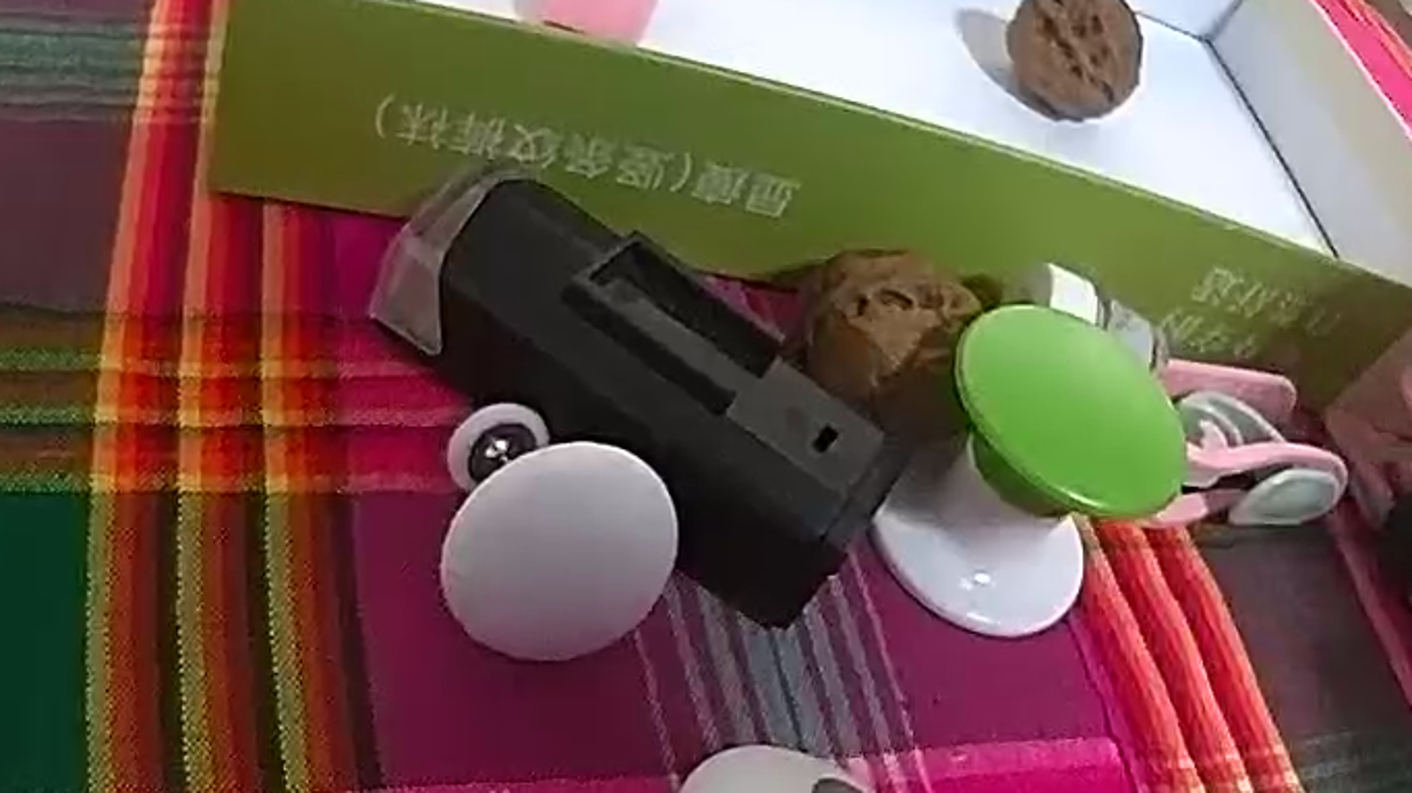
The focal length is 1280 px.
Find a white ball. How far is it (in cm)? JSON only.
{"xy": [549, 560], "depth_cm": 12.7}
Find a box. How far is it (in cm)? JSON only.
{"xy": [717, 152], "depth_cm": 16.7}
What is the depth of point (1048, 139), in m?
0.255
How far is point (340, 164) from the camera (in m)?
0.158
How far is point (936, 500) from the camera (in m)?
0.171
